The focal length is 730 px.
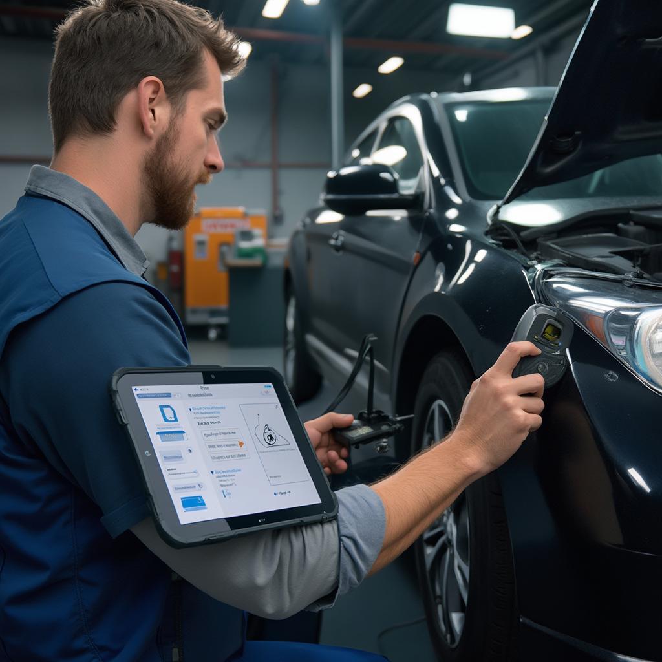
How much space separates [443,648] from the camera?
1542 millimetres

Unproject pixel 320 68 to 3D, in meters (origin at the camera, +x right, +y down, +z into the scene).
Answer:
(-0.17, -4.35, 12.12)

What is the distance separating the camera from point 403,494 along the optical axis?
942 mm

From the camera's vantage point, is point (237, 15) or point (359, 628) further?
point (237, 15)

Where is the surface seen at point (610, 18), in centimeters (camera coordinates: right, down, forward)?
(45, -50, 118)

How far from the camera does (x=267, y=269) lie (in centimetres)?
727

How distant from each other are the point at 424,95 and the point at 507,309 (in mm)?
1310

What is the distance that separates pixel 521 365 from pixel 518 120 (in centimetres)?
138

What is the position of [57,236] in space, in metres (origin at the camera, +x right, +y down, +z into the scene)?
(-0.32, -0.11, 0.86)

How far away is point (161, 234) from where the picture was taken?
11.1 metres

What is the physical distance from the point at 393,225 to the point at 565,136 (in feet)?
2.63

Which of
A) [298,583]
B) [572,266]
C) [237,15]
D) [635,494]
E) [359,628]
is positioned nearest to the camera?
[298,583]

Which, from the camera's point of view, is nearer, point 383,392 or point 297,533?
point 297,533

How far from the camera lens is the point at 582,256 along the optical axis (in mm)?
1321

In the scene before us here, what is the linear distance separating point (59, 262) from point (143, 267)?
247 mm

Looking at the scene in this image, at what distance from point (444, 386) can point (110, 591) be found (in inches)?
35.1

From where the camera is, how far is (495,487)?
4.29ft

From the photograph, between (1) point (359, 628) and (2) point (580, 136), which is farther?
(1) point (359, 628)

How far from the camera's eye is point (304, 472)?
908 mm

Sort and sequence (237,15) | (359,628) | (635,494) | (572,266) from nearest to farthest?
(635,494)
(572,266)
(359,628)
(237,15)

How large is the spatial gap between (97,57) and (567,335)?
773 mm

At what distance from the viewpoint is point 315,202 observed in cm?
1189

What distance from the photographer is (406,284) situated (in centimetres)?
192
